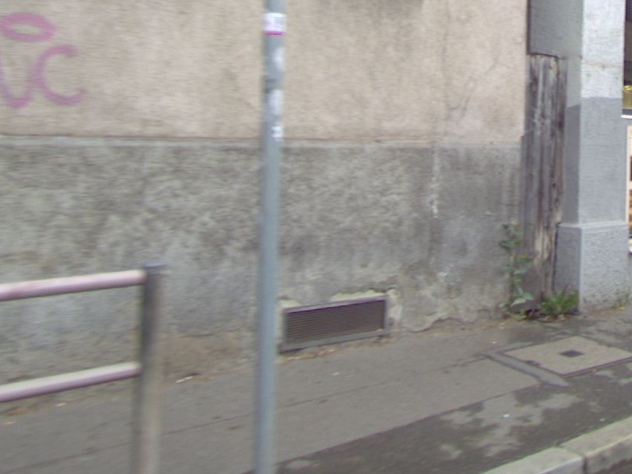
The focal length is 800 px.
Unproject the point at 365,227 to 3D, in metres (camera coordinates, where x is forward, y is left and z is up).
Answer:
(5.06, -0.32, 0.06)

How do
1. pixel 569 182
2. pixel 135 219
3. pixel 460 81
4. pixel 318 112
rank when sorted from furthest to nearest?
1. pixel 569 182
2. pixel 460 81
3. pixel 318 112
4. pixel 135 219

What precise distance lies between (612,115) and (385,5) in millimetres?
2364

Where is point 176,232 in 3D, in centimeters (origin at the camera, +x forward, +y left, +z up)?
(437, 72, 3)

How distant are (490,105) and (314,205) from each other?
1585mm

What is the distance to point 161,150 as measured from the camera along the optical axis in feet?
14.1

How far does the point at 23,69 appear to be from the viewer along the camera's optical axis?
3922mm

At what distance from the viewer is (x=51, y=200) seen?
13.3 feet

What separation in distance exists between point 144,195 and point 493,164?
2508mm

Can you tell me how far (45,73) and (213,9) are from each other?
0.93 metres

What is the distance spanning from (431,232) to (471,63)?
1.17 metres

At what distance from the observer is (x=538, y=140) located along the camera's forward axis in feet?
19.4

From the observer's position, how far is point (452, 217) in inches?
213

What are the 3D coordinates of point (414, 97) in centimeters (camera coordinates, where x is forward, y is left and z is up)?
(516, -64, 87)

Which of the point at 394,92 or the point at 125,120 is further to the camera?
the point at 394,92

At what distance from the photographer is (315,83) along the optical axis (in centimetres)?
477

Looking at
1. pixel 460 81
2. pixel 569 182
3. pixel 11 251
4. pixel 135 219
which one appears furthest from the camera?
pixel 569 182

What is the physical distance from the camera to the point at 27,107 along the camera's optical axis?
13.0 ft

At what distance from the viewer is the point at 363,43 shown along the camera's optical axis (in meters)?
4.91

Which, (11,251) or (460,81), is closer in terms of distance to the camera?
(11,251)

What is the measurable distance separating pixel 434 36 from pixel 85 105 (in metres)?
2.29

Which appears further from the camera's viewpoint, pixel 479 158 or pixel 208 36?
pixel 479 158

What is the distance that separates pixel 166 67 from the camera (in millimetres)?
4283
